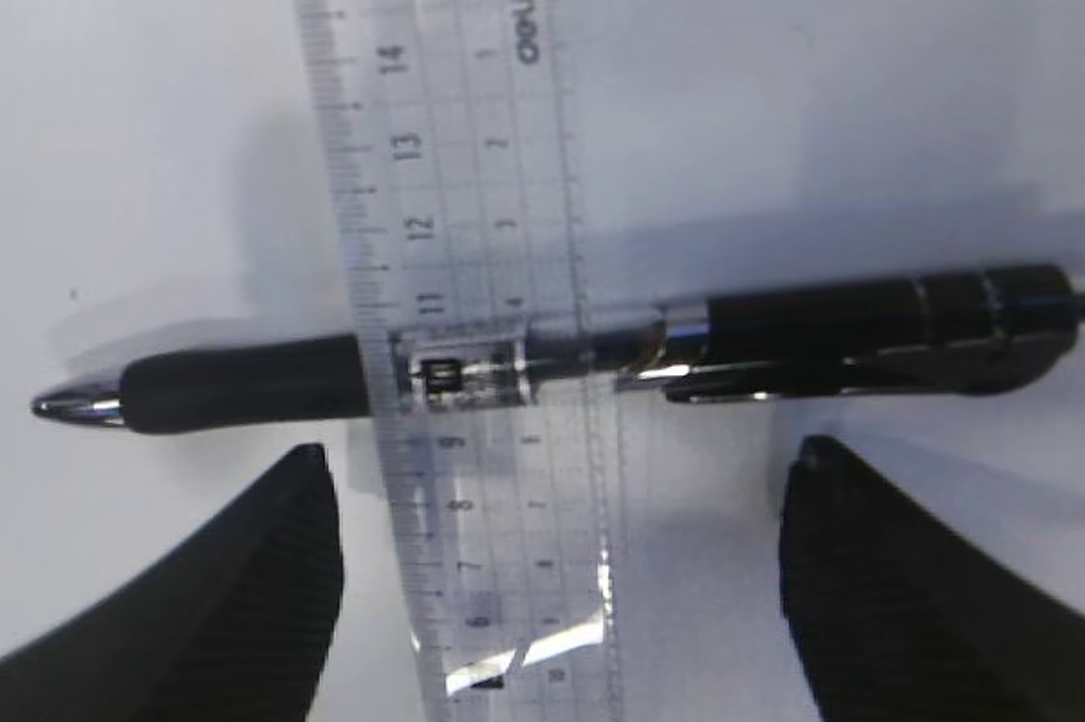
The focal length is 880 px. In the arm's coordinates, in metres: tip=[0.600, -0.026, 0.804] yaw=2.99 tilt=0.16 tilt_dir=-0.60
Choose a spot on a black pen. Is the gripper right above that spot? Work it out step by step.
Black pen: pixel (578, 354)
Spot straight below the gripper: (555, 465)
Offset right in the picture: about 0.003 m
Offset up in the picture: about 0.018 m
Picture right, in the arm's axes = (cos(yaw), sin(yaw)) = (cos(2.99), sin(2.99)) = (-0.989, 0.151)
Picture up, in the arm's axes = (-sin(yaw), cos(yaw)) = (-0.151, -0.989)
Move = offset right * picture right + offset up * picture up = 0.003 * (-0.989, 0.151) + 0.018 * (-0.151, -0.989) = (-0.006, -0.017) m
New position = tip + move = (0.600, -0.026) + (-0.006, -0.017) = (0.594, -0.043) m
Length of the move = sqrt((-0.006)^2 + (-0.017)^2) = 0.018 m
Lined up (within 0.02 m)? 0.018 < 0.02, so yes
